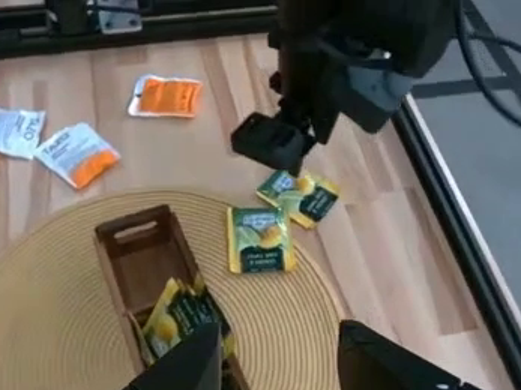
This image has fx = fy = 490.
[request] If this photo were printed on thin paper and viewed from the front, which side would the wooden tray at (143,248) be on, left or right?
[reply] Left
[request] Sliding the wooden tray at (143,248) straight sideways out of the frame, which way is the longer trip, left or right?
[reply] Right
